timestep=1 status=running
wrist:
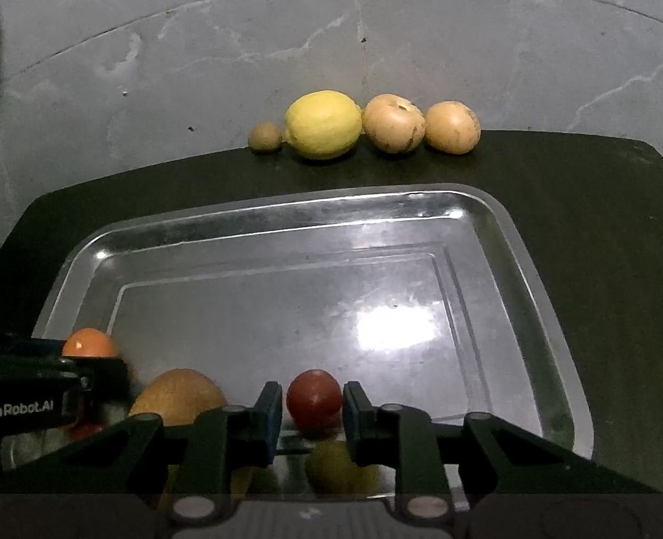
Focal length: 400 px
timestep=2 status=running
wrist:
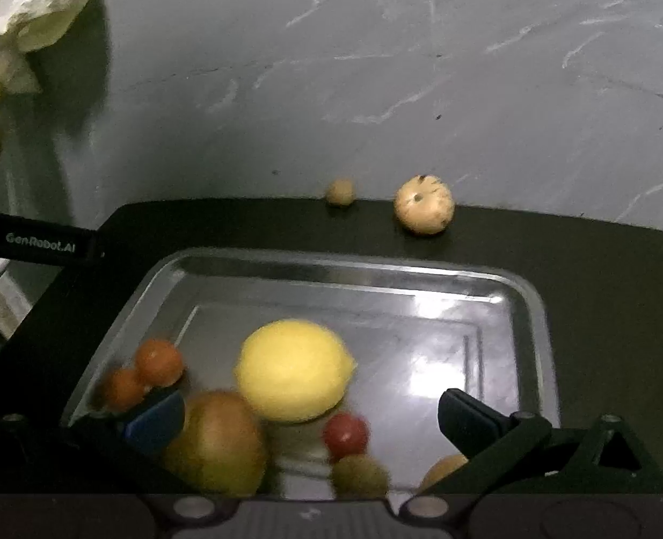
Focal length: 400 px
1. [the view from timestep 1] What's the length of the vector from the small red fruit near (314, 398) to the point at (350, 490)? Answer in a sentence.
The point at (350, 490) lies at a distance from the small red fruit near (314, 398) of about 4.0 cm.
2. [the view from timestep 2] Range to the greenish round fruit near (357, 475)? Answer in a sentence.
From where the picture was taken, the greenish round fruit near (357, 475) is about 18.1 cm away.
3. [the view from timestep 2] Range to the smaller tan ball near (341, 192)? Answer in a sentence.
Looking through the camera, the smaller tan ball near (341, 192) is about 36.3 cm away.
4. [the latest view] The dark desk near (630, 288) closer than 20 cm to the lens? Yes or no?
No.
